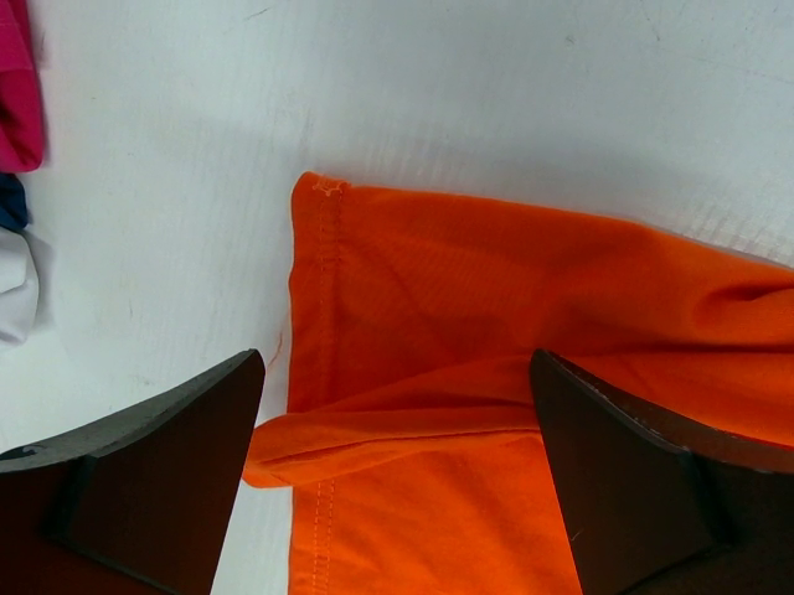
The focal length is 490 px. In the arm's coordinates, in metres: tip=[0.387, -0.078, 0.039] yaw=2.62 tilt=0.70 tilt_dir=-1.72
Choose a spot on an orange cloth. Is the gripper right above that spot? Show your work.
Orange cloth: at (428, 294)
Spot straight below the gripper: (405, 337)
Error right in the picture ≈ 0.008 m
Error up in the picture ≈ 0.016 m
Picture right, in the arm's axes = (cos(yaw), sin(yaw)) = (cos(2.62), sin(2.62)) = (-0.867, 0.498)
Picture up, in the arm's axes = (-sin(yaw), cos(yaw)) = (-0.498, -0.867)
Move = error right × picture right + error up × picture up = 0.008 × (-0.867, 0.498) + 0.016 × (-0.498, -0.867) = (-0.015, -0.010) m
New position = tip + move = (0.387, -0.078) + (-0.015, -0.010) = (0.372, -0.088) m
Distance to move = √((-0.015)² + (-0.010)²) = 0.018 m
Lined up (within 0.02 m)? 0.018 < 0.02, so yes
